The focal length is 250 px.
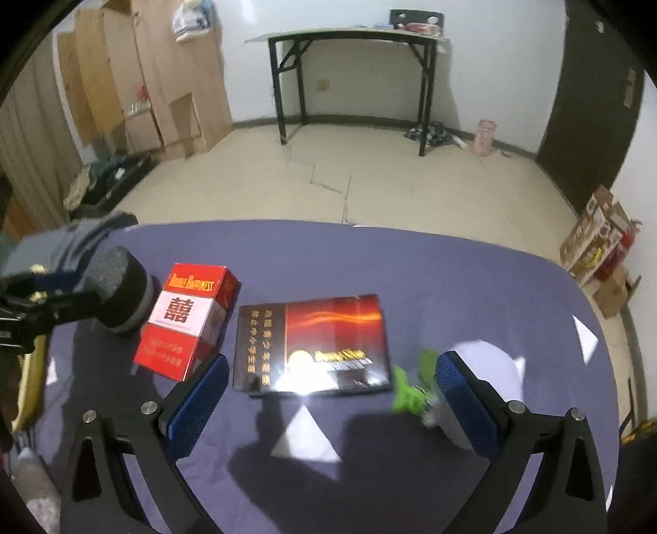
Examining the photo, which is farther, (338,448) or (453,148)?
(453,148)

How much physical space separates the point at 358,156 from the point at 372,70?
0.709 m

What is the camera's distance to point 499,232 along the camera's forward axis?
3.026 feet

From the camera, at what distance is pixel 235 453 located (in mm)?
146

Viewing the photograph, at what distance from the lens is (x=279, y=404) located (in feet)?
0.543

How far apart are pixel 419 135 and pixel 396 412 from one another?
1642 mm

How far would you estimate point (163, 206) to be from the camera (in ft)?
3.686

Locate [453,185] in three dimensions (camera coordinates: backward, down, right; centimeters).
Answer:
(-111.3, -47.4, 61.6)

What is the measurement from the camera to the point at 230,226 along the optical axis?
0.269 metres

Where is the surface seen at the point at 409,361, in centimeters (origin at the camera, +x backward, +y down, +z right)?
(-17.6, 6.1, 5.7)

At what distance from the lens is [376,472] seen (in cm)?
13.6

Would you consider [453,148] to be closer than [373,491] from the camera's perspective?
No

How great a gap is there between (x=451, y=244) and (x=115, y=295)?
312 millimetres

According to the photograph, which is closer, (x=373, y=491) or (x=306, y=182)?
(x=373, y=491)

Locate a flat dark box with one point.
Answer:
[311, 343]

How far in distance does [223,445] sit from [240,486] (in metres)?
0.036

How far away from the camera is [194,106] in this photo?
3.797 feet

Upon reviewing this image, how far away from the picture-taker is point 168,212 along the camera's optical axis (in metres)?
1.085
